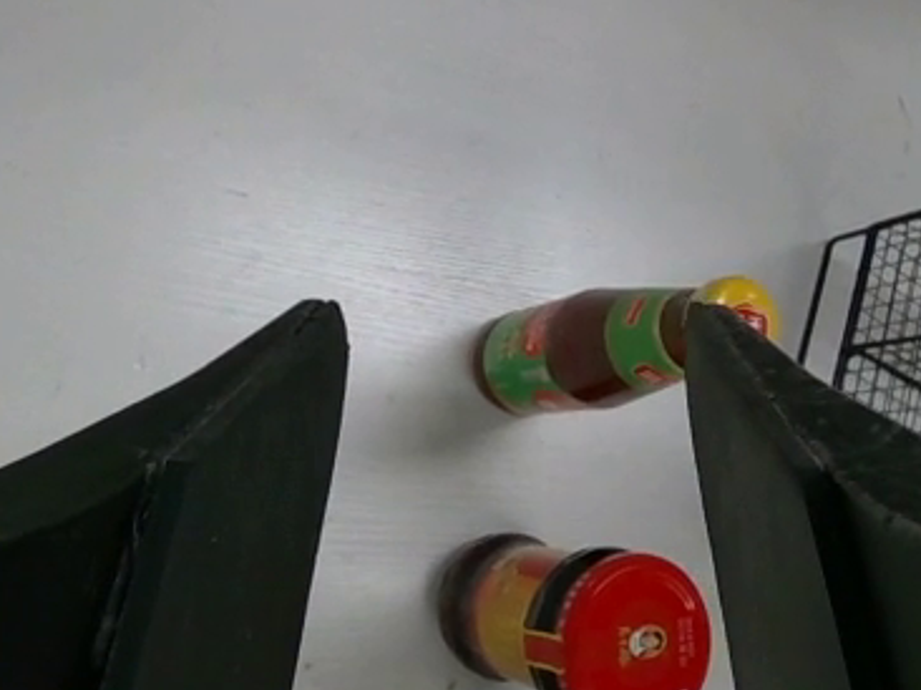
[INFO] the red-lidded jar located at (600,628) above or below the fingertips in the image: below
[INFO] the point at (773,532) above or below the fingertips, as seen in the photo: below
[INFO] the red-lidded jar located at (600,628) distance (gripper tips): 9.8 inches
